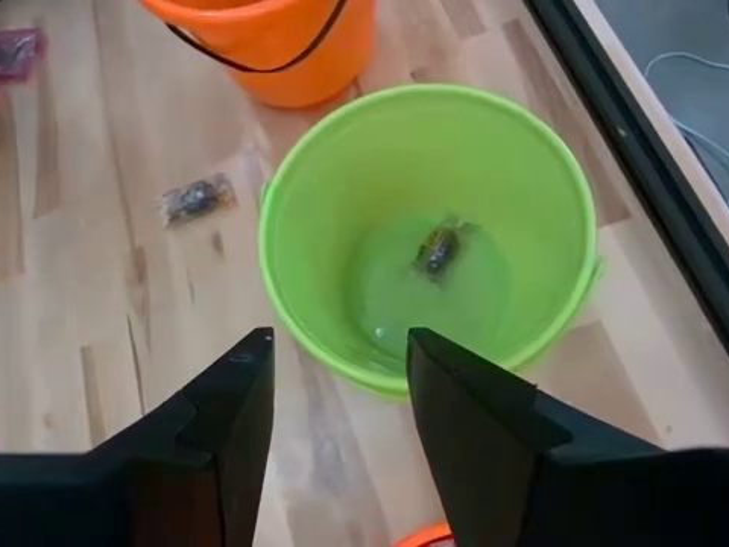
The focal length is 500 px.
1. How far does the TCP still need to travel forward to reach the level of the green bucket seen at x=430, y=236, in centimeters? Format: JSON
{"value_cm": 21.7}
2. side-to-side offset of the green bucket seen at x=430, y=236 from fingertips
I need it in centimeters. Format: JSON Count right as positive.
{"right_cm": 7.1}
